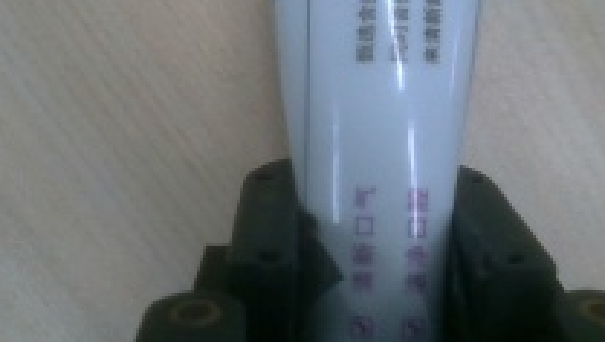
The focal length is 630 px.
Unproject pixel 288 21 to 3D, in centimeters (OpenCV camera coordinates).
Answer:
(-0.2, -2.0, 8.3)

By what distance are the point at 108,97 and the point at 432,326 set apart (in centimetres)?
6.6

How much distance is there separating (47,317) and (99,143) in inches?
1.32

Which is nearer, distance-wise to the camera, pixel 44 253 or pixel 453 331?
pixel 453 331

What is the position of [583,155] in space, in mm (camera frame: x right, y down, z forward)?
(51, -3, 115)

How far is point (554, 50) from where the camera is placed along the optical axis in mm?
112

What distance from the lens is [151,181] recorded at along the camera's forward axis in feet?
0.36

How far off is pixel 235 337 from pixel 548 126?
0.07 m

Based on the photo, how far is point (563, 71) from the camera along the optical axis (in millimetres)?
112

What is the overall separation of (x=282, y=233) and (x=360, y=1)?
31 mm

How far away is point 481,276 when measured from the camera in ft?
0.25

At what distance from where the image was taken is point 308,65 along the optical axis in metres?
0.08

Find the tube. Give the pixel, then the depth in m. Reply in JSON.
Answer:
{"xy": [383, 39], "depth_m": 0.080}

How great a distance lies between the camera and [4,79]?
0.11m

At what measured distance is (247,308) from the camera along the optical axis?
0.245 ft

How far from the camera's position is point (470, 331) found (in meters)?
0.08

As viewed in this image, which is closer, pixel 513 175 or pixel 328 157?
pixel 328 157
